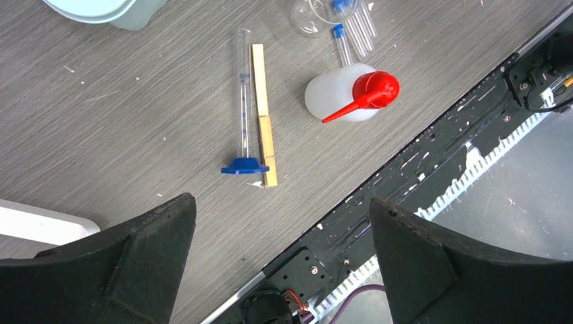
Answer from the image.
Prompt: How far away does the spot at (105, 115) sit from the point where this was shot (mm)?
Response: 326 mm.

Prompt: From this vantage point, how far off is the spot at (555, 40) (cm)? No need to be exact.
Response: 45 cm.

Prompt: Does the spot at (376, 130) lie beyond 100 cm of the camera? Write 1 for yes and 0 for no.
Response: 0

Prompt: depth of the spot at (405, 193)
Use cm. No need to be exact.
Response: 45 cm.

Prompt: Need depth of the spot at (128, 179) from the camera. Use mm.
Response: 343 mm.

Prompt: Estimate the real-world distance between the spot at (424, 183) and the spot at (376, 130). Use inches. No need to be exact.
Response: 5 in.

